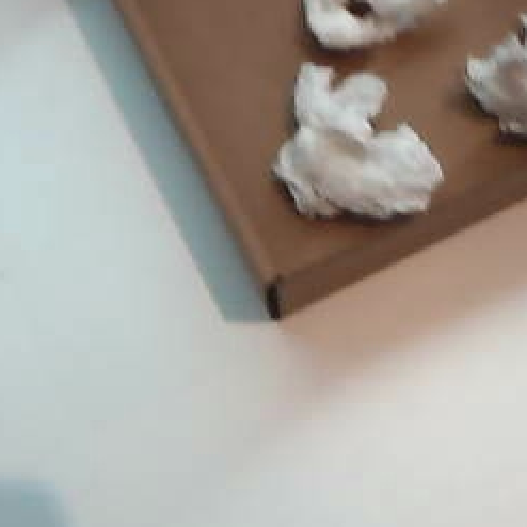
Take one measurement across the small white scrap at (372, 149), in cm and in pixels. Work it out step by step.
Actual size ≈ 5.3 cm
Edges: (293, 137), (436, 160)
Size in the image = √((436 - 293)² + (160 - 137)²) = 145 px
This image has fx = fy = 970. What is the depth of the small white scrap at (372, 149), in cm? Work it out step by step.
Depth = focal length × actual size / size in the image = 970 × 5.3 / 145 = 35.5 cm
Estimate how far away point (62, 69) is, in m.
0.381
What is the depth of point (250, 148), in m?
0.373
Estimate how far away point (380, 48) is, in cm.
38.7
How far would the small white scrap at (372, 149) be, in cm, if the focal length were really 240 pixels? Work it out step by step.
Depth = focal length × actual size / size in the image = 240 × 5.3 / 145 = 8.8 cm
